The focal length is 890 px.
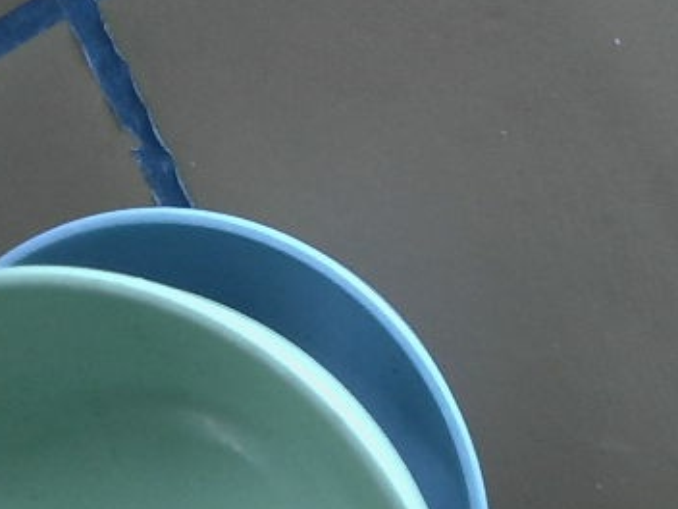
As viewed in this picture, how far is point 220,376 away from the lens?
189 mm

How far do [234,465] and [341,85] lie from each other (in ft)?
0.329

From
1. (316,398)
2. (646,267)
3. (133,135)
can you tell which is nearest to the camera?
(316,398)

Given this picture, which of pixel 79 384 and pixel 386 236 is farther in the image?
pixel 386 236

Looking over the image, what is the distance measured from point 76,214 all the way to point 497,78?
0.123m

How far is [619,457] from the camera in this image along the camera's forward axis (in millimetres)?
229

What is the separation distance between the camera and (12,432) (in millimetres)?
195

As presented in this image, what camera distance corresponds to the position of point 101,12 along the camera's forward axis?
24.7cm

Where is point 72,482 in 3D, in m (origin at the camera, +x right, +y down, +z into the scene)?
(-0.057, 0.049, 0.199)

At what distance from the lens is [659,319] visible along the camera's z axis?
223mm

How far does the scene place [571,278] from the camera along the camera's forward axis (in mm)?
227

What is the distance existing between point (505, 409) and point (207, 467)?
0.081m

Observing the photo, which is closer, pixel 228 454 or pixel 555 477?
pixel 228 454

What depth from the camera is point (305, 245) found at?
0.236 meters

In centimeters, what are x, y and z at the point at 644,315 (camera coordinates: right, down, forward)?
(7.7, 1.5, 22.4)

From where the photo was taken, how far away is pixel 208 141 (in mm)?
243

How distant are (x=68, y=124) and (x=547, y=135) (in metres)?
0.132

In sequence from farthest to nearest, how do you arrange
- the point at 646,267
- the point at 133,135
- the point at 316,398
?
the point at 133,135 > the point at 646,267 > the point at 316,398

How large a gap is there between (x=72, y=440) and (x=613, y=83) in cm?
15.2

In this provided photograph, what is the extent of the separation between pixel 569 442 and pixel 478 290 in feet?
0.147

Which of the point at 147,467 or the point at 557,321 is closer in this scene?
the point at 147,467

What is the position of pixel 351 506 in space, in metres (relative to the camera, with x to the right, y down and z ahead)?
(0.003, 0.051, 0.186)

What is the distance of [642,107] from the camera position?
0.219m
